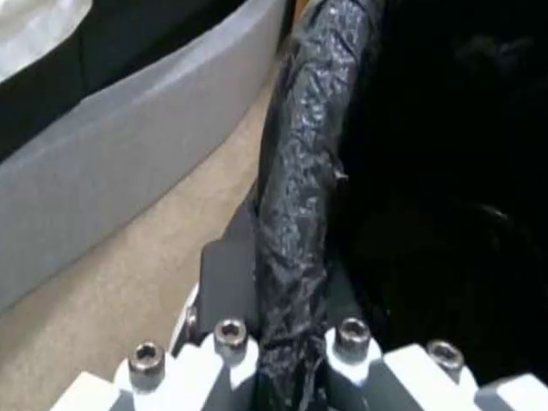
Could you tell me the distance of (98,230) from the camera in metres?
0.646

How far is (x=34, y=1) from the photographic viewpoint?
1.212 feet

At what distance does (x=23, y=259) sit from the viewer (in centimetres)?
54.0

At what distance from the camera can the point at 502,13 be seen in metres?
0.185

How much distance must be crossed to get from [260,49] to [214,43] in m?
0.194

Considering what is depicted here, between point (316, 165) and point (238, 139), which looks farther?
point (238, 139)

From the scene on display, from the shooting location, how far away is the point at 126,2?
22.60 inches

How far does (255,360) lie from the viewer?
0.301 feet

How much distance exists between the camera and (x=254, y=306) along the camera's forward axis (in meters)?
0.101

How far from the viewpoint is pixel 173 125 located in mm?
710

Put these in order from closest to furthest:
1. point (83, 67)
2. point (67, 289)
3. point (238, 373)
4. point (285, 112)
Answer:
point (238, 373) < point (285, 112) < point (83, 67) < point (67, 289)

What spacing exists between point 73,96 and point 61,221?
13.5 centimetres

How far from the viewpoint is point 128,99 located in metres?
0.609

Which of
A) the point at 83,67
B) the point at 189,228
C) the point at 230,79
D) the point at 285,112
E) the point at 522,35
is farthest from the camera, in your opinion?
the point at 230,79

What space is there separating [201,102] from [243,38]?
14.8 centimetres

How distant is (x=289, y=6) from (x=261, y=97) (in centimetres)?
20.6

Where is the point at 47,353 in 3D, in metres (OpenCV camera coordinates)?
(-0.304, 0.150, 0.530)

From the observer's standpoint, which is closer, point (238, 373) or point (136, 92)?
point (238, 373)

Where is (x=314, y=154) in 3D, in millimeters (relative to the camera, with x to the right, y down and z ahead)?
(10, -10, 109)

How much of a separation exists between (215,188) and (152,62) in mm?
219

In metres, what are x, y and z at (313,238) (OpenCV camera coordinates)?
(0.009, 0.006, 0.102)

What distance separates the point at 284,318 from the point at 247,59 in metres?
0.821

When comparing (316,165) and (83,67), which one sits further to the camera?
(83,67)
